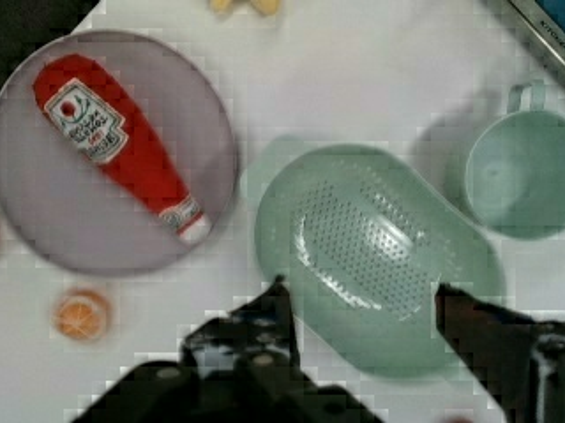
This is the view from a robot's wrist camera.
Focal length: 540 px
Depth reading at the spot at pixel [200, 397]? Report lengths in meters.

It's roughly 0.105 m from the lens.

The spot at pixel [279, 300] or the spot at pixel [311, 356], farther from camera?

The spot at pixel [311, 356] is the farther one.

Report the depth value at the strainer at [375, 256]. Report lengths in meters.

Depth: 0.538 m.

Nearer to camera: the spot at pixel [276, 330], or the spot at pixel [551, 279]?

the spot at pixel [276, 330]

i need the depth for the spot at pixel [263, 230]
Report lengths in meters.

The spot at pixel [263, 230] sits about 0.534 m away.

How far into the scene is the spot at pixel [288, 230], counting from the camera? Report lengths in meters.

0.533 m or so.

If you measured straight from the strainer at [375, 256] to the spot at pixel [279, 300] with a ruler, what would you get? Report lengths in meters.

About 0.404 m apart.

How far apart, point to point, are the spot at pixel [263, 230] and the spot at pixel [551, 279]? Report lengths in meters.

About 0.314 m.

